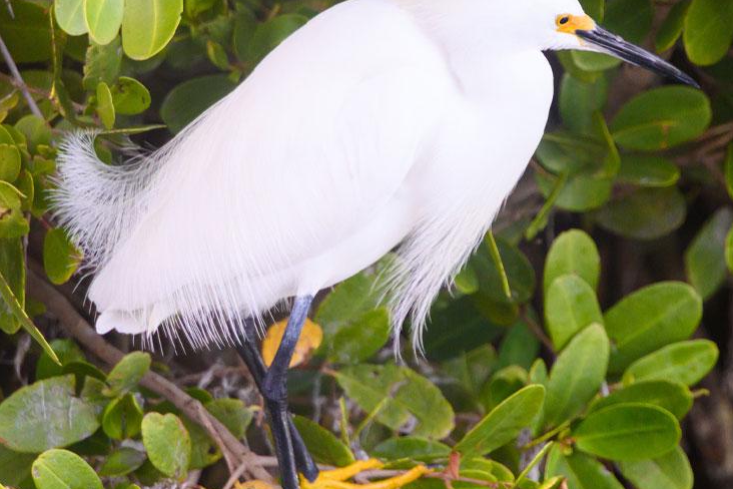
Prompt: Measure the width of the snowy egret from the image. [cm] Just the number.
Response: 17.4

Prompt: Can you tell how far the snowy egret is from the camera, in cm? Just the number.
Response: 94.6

